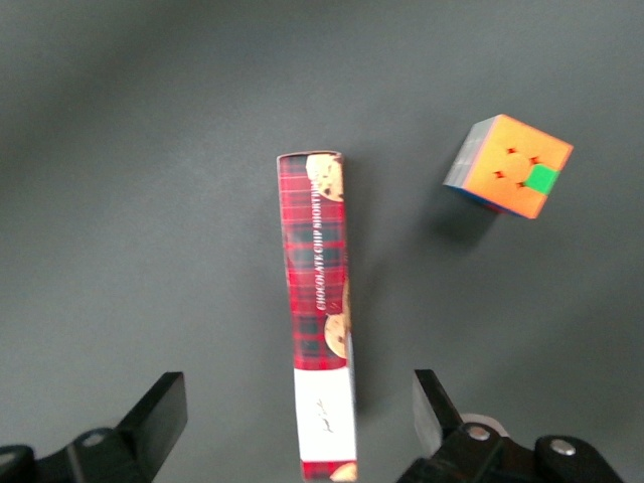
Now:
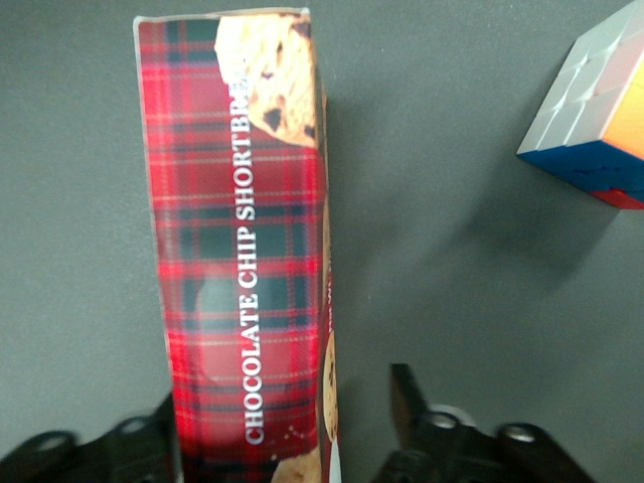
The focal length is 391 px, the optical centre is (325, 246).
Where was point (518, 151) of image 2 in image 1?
[443, 183]
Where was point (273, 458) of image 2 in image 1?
[326, 314]
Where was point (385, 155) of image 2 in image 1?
[374, 185]
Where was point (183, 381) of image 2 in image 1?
[293, 287]
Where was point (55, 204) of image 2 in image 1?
[202, 213]
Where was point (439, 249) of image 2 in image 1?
[402, 234]
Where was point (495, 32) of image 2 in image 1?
[431, 121]
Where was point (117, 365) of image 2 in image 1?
[233, 297]
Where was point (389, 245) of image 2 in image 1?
[376, 232]
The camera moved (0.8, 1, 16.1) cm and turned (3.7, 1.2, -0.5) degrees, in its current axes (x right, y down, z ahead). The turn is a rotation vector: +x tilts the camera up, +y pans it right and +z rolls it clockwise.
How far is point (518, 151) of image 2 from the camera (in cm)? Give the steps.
Match in image 1: (443, 183)
Lens distortion: small
Corrected for the turn = (443, 183) rotated by (-3.7, -1.2, 0.5) degrees = (434, 210)
Parallax in x = 434 - 518 = -84 px
Pixels from centre = 434 - 325 = 109 px
Depth = (focal length · move right - pixels from centre · move ahead) / parallax = (391 · 0.8 - 109 · 16.1) / (-84) = (312.8 - 1754.9) / (-84) = -1442.1 / (-84) = 17.2 cm
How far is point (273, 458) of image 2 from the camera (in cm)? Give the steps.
Match in image 1: (326, 314)
Lens distortion: small
Corrected for the turn = (326, 314) rotated by (-3.7, -1.2, 0.5) degrees = (317, 340)
Parallax in y = 340 - 458 = -118 px
Pixels from centre = 340 - 246 = 94 px
Depth = (focal length · move down - pixels from centre · move ahead) / parallax = (391 · 1 - 94 · 16.1) / (-118) = (391 - 1513.4) / (-118) = -1122.4 / (-118) = 9.5 cm
